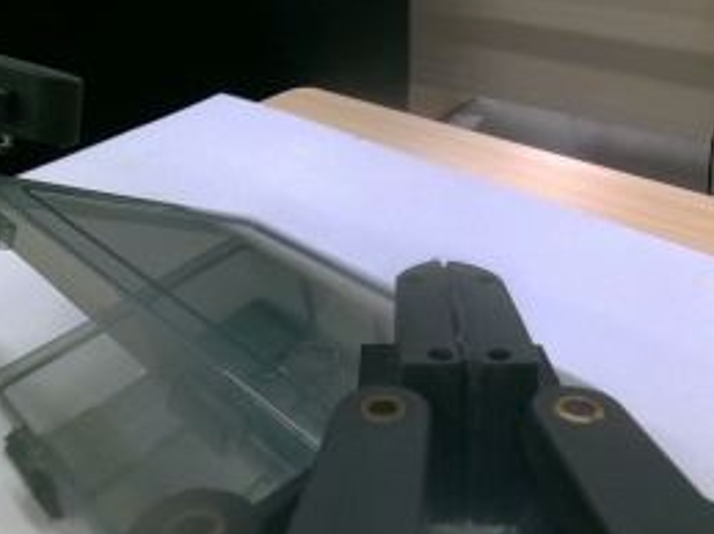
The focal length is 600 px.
> What's the range from the camera to the compartmented tray seen at 155,455 in centimetres? Number only.
25.5
> Please report the distance between the lens and pixel 381,64. I need it in centimetres. Number only.
133.1
> Between pixel 351,172 and pixel 668,61, what's closest to the camera?
pixel 351,172
> Give the 3D distance separating the compartmented tray seen at 155,455 and pixel 668,61. I need it in centimetres. Number only.
142.2
> Tell me how far into the scene pixel 362,229 sits, measured from the camera. I need it in centimetres. Number only.
38.2
> Estimate the distance between the camera and pixel 690,141. I need it in centimetres. Number only.
138.4
